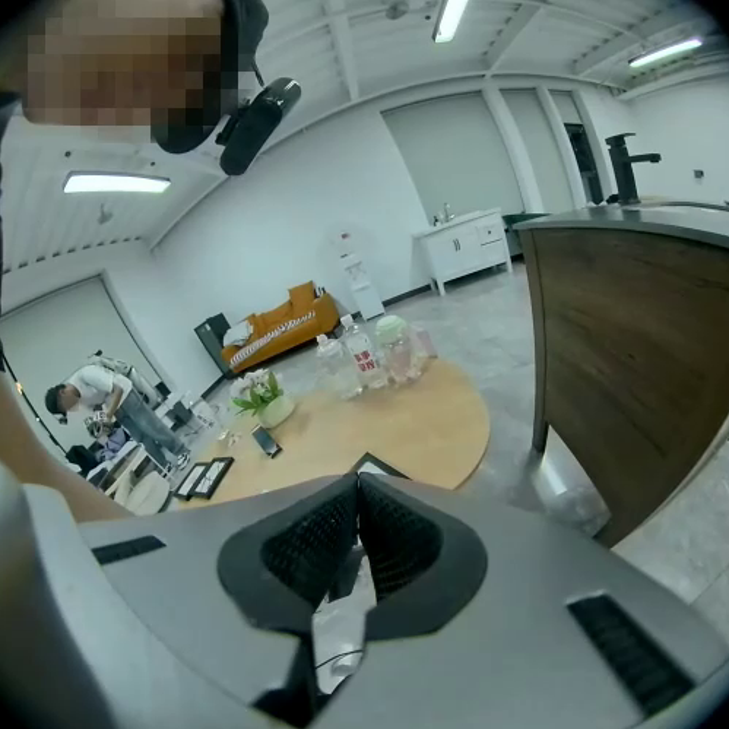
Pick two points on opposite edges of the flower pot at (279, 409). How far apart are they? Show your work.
True size ≈ 13.2 cm
Opposite edges: (261, 424), (291, 399)
Size in the image = √((291 − 261)² + (424 − 399)²) = 39 px
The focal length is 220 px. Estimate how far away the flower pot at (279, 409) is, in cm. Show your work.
Distance = focal length × true size ÷ size in the image = 220 × 13.2 ÷ 39 = 74.5 cm
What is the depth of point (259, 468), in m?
0.546
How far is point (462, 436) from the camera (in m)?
0.387
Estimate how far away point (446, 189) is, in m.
2.364
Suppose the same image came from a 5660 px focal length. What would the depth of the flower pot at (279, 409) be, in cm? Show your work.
Distance = focal length × true size ÷ size in the image = 5660 × 13.2 ÷ 39 = 1915.7 cm
